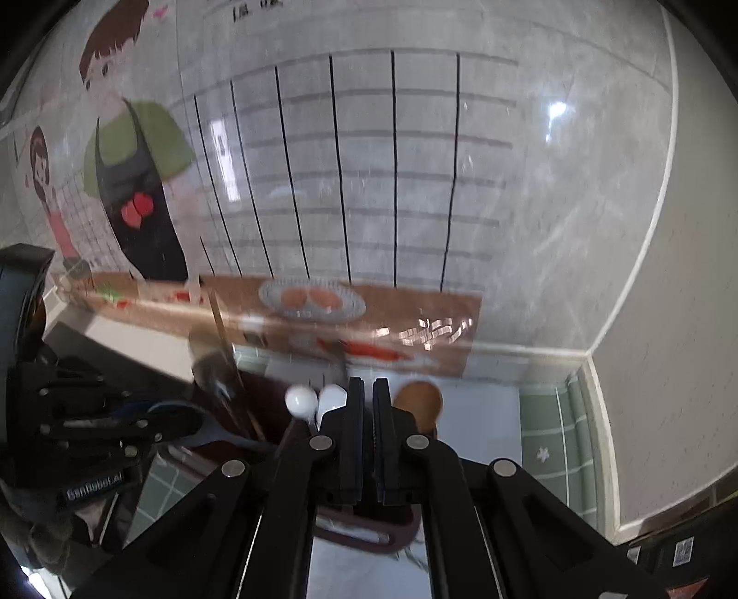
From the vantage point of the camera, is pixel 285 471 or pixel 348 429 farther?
pixel 348 429

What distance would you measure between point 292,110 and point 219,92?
2.78 inches

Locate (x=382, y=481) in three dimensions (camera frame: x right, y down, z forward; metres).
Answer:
(0.004, 0.047, 0.069)

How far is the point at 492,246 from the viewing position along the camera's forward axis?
203mm

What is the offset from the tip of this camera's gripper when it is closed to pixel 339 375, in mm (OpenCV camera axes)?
(-33, 34, 185)

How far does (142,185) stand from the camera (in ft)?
0.717

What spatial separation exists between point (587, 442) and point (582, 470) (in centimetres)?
2.8

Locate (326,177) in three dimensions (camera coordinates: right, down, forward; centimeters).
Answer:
(-3.1, -10.2, 19.3)

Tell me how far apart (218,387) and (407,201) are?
0.205m

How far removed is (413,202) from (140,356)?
46.1cm

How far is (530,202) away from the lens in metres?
0.171

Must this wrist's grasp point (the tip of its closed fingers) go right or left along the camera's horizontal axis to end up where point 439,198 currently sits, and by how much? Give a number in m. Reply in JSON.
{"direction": "right", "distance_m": 0.051}

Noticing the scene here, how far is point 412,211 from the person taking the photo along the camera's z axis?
20.0 cm

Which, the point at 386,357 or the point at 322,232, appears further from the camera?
the point at 386,357

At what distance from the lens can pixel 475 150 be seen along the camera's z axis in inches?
6.19

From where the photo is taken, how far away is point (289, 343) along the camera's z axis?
1.053ft

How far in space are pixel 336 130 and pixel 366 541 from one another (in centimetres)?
25.4

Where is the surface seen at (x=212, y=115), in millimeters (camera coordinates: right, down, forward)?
(-127, -162, 164)

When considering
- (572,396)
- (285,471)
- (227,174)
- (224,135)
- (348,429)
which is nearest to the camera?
(285,471)

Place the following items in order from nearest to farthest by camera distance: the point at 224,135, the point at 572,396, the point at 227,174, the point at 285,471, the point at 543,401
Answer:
the point at 285,471 → the point at 224,135 → the point at 227,174 → the point at 572,396 → the point at 543,401

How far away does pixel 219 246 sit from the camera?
0.852 feet

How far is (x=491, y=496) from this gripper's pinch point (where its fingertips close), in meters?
0.078

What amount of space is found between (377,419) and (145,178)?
0.330 m

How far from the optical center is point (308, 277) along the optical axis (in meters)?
0.264

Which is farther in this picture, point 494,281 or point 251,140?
point 494,281

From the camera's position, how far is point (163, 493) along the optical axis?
0.198 metres

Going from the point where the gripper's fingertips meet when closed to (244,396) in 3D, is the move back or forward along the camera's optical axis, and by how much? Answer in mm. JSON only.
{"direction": "forward", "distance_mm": 78}
